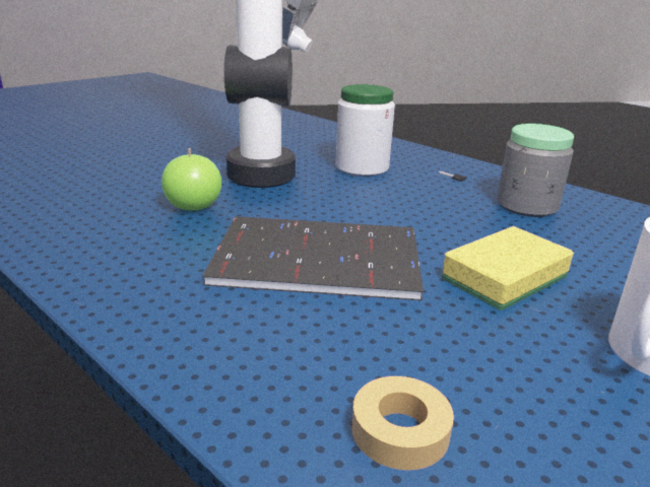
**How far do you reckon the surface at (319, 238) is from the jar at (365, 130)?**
approx. 241 millimetres

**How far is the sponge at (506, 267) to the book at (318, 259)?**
approx. 180 millimetres

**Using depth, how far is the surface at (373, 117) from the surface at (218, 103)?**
approx. 535 millimetres

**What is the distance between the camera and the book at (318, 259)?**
approx. 557 millimetres

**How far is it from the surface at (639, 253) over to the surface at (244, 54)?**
approx. 504 millimetres

